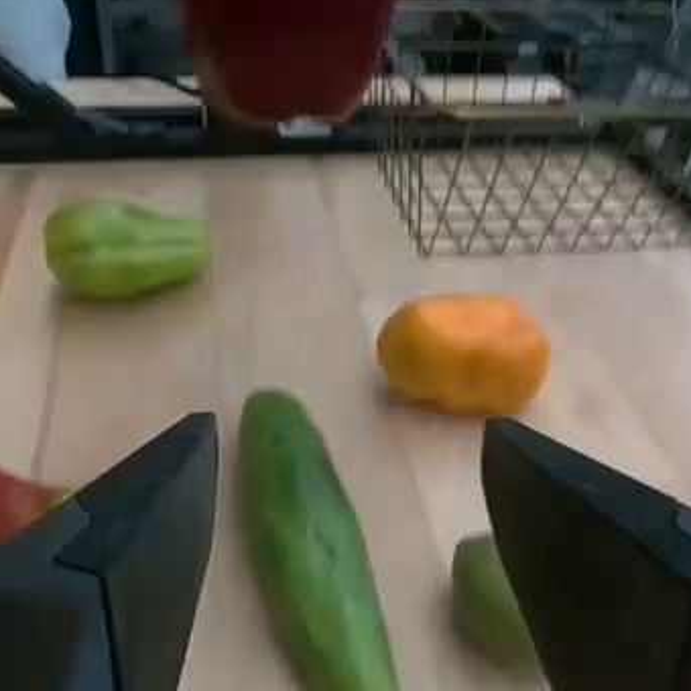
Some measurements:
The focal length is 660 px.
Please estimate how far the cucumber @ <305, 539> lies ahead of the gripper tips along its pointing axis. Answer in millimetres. 123 millimetres from the fingertips.
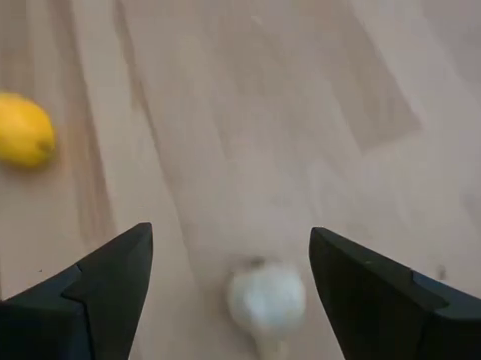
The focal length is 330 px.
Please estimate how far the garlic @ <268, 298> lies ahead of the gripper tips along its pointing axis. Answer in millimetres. 44 millimetres from the fingertips.
